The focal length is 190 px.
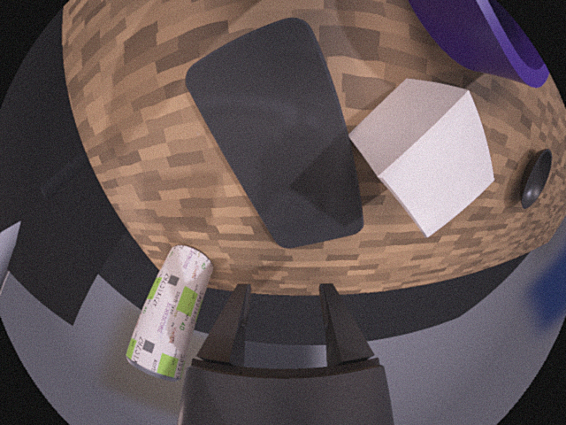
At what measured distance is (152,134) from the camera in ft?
0.333

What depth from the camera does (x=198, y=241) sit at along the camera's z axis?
0.171 m

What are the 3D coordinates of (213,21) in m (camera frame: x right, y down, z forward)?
(-0.037, -0.101, 0.057)

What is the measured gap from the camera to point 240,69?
7.1 centimetres

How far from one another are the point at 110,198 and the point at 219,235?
0.463ft

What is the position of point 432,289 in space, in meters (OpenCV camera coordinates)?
(1.723, 0.885, 1.555)

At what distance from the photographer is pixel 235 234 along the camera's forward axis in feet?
0.521

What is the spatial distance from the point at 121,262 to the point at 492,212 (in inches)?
115.55

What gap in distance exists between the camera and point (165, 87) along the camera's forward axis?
8.1 cm

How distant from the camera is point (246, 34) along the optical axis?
5.9cm

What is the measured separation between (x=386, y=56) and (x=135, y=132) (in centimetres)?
16.9

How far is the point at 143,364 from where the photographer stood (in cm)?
7.9

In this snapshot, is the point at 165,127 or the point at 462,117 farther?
the point at 165,127

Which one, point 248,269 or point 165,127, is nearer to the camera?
point 165,127

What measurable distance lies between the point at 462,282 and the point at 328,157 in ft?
9.460

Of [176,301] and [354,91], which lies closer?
[354,91]

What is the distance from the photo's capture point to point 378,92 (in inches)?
3.08
